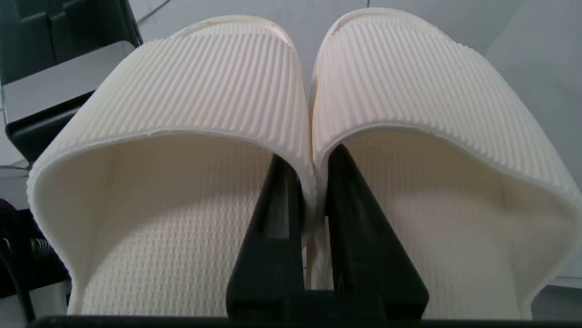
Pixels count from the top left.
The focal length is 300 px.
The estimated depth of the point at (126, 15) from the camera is 35.7 cm.
